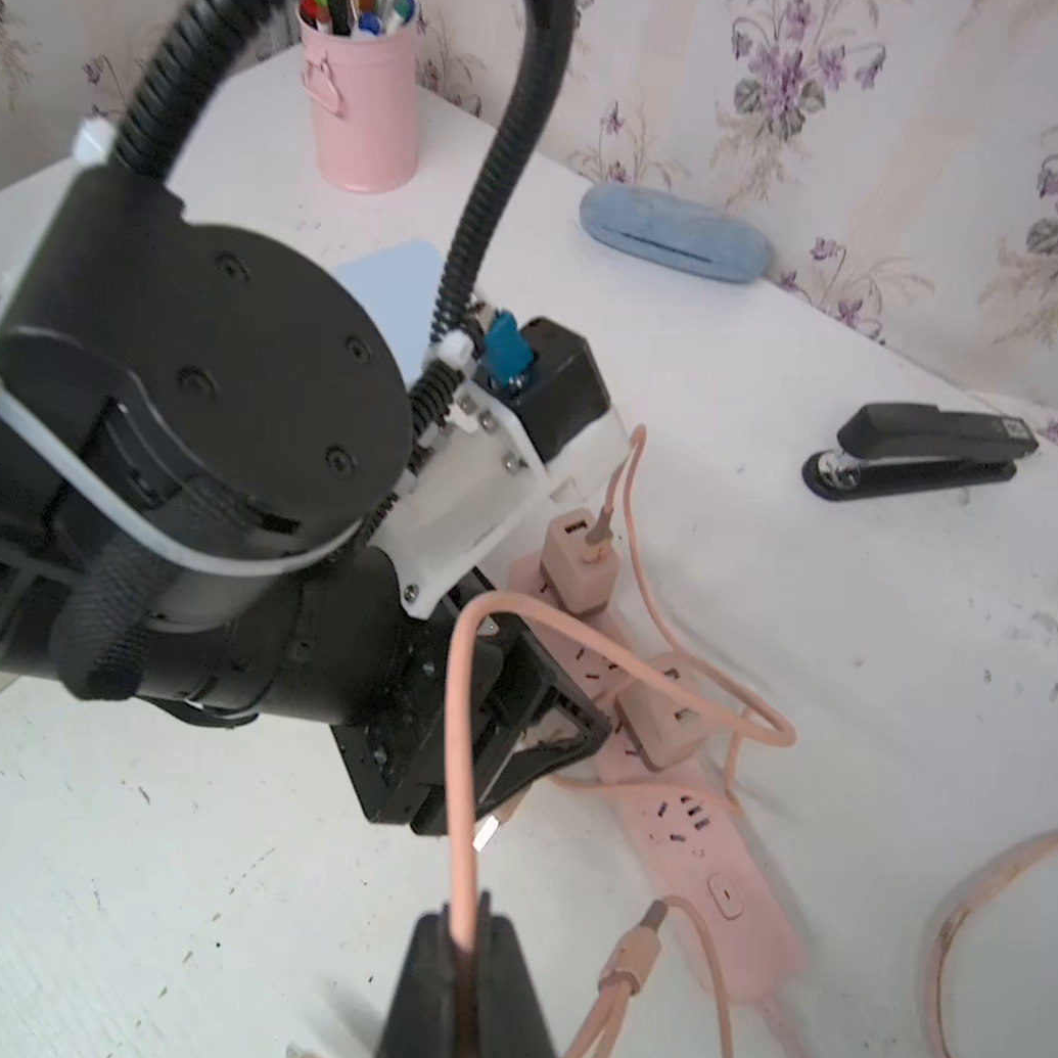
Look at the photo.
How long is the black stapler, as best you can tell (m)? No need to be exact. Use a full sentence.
A ruler laid along the black stapler would read about 0.14 m.
